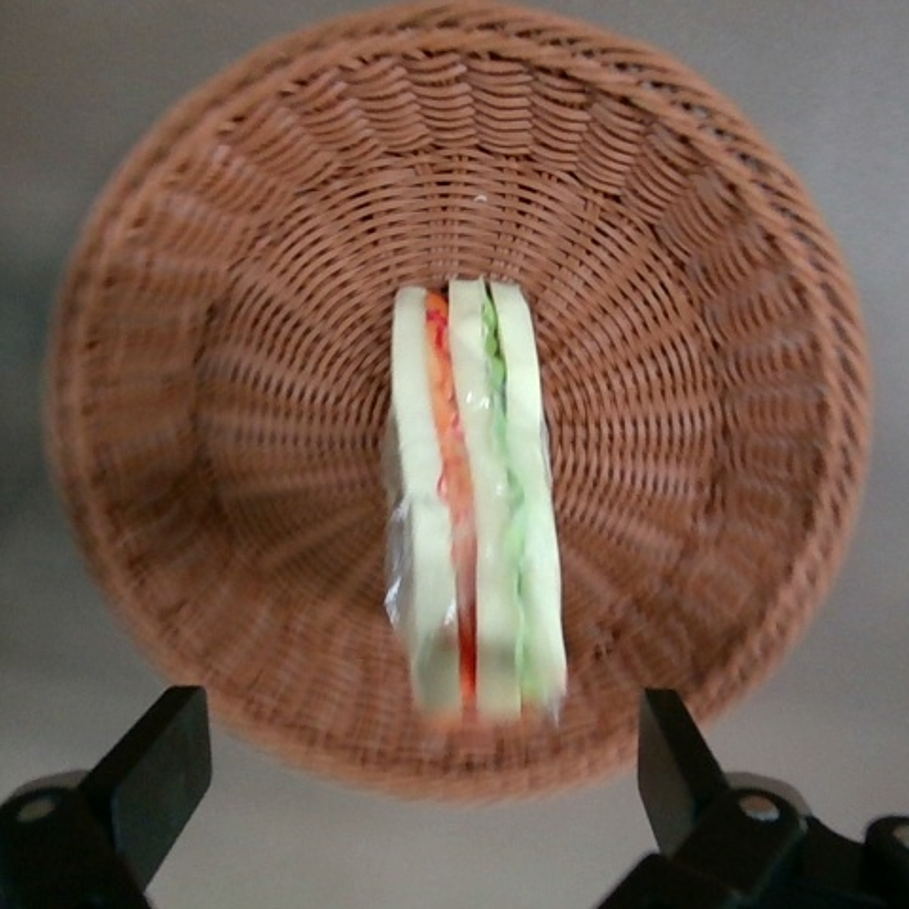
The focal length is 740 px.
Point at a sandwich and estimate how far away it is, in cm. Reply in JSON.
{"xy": [476, 504], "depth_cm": 22.6}
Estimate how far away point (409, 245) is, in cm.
28.3
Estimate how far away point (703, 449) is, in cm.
29.9
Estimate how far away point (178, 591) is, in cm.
30.0
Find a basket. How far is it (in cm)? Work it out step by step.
Pixel: (214, 285)
Edge pixels: (105, 588), (810, 209)
Span in pixels = √((810 - 105)² + (588 - 209)²) = 800 px
True span ≈ 28.6 cm
Distance from the camera = focal length × true span / span in pixels = 740 × 28.6 / 800 = 26.5 cm
